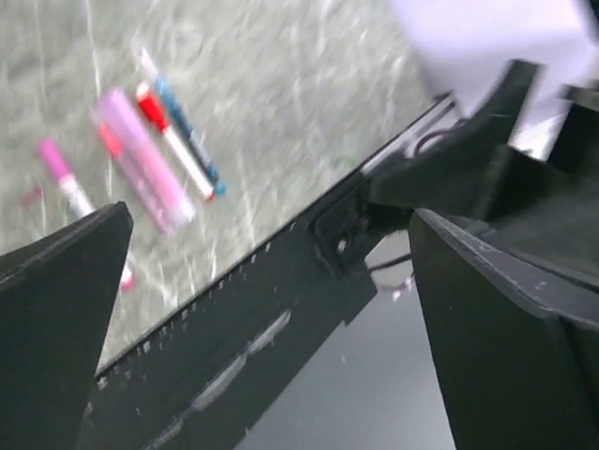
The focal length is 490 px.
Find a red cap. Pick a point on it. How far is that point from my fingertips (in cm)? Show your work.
Where the fingertips would meet: at (269, 218), depth ≈ 14.9 cm
Red cap: at (151, 108), depth ≈ 39.9 cm
Ahead = object depth - fingertip depth = 39.9 - 14.9 = 25.0 cm
Right of the fingertips ≈ -10.7 cm
Down from the fingertips ≈ -6.1 cm
Distance = sqrt(ahead^2 + right^2 + down^2) = sqrt(25.0^2 + (-10.7)^2 + (-6.1)^2) = 27.9 cm
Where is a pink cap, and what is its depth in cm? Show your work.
Position in the image: (56, 163)
Edges: (43, 141), (64, 176)
Apparent span = sqrt((64 - 43)^2 + (176 - 141)^2) = 41 px
Real span ≈ 2.9 cm
Distance = focal length * real span / apparent span = 490 * 2.9 / 41 = 34.7 cm
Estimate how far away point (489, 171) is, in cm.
28.6
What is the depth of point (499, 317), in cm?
8.6
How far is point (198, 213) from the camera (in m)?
0.419
